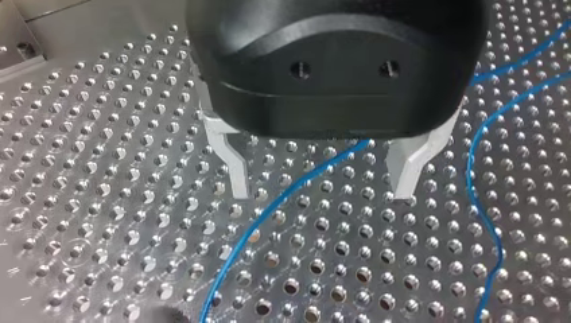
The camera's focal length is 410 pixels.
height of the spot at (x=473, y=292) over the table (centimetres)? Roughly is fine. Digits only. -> 0
